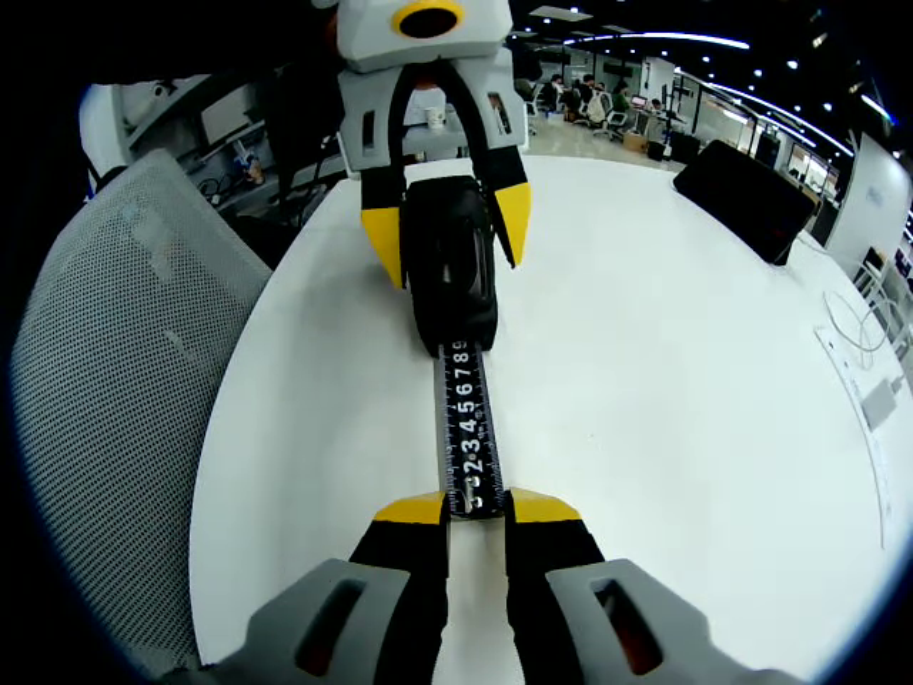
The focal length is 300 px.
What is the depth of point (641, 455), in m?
0.129
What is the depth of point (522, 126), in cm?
12.7
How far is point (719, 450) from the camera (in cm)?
12.2
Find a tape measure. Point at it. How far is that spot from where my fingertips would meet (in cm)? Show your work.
Where the fingertips would meet: at (477, 489), depth ≈ 12.5 cm
Tape measure: at (471, 450), depth ≈ 13.1 cm
Forward = object depth − fingertip depth = 13.1 − 12.5 = 0.6 cm
Right of the fingertips ≈ -0.3 cm
Down from the fingertips ≈ -1.7 cm
Distance = √(forward² + right² + down²) = √(0.6² + (-0.3)² + (-1.7)²) = 1.8 cm
